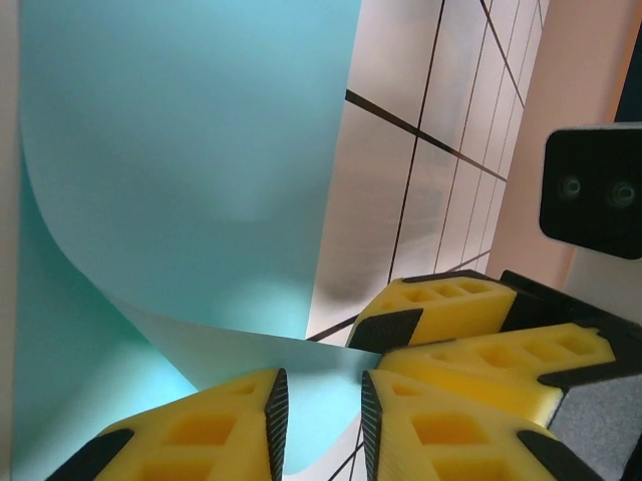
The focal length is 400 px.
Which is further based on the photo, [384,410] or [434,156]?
[434,156]

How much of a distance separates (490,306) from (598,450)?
0.048 meters

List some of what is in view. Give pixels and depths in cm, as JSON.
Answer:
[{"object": "sheet", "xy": [191, 120], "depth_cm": 9.3}]

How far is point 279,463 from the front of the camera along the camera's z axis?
90 millimetres

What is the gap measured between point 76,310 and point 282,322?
77 millimetres

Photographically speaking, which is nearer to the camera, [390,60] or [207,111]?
[207,111]

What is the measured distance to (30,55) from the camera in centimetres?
6.4

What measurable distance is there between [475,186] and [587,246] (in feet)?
0.854

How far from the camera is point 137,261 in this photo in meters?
0.090

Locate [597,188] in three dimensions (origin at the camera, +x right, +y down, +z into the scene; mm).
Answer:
(94, -18, 133)

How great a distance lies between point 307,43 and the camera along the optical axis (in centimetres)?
12.2

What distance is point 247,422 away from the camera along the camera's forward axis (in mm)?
67

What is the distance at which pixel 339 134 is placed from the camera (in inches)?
5.93

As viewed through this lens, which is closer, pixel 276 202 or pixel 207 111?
pixel 207 111

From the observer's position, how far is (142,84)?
0.081 metres

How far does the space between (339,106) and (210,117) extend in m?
0.062

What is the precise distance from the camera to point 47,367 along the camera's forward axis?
7.8 cm

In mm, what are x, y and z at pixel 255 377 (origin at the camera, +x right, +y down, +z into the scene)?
(-14, 29, 85)
